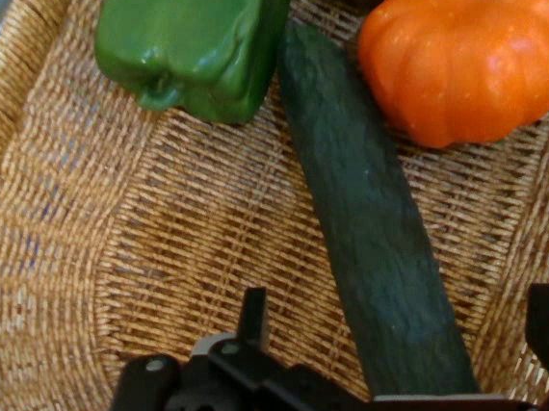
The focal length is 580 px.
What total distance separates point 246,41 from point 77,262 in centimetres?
12.8

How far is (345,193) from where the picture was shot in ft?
0.751

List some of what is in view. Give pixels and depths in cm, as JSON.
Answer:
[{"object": "wicker basket", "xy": [65, 262], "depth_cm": 27.1}, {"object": "long dark green cucumber", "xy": [372, 222], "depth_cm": 22.1}, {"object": "green bell pepper", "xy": [194, 39], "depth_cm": 23.5}, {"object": "orange pumpkin", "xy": [473, 53], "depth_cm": 21.4}]

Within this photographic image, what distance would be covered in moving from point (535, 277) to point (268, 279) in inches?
4.64

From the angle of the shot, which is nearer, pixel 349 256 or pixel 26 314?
pixel 349 256

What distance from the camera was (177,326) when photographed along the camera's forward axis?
27.5cm

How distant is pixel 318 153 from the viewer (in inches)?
9.48

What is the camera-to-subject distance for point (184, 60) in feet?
0.766

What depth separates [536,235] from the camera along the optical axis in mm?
257

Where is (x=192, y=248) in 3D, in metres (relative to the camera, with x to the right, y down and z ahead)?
(-0.040, 0.021, 0.283)

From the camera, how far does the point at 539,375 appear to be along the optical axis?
0.241 m

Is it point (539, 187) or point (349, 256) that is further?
point (539, 187)

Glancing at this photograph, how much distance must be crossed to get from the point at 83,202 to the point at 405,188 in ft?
0.488

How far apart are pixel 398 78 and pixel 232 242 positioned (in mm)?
109

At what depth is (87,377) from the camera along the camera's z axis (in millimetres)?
264

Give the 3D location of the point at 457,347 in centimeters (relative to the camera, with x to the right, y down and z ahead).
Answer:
(6.5, 5.0, 20.6)

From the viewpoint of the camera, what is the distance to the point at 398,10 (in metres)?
0.234
